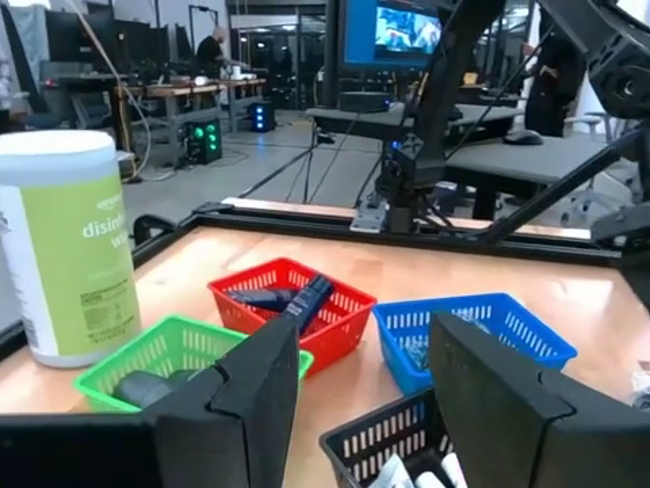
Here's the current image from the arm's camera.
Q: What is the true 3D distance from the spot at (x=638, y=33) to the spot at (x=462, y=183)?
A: My estimate is 860 mm.
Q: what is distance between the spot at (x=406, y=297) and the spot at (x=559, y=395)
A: Around 559 mm, point to point.
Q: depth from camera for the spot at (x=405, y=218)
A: Depth: 762 mm.
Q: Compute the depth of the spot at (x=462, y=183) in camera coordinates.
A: Estimated at 1282 mm.
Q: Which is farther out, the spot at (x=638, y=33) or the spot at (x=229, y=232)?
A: That would be the spot at (x=229, y=232).
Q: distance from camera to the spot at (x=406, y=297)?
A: Maybe 614 mm.
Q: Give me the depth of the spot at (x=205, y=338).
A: The camera is 422 mm from the spot at (x=205, y=338).
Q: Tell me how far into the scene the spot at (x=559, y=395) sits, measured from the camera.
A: The depth is 64 mm.
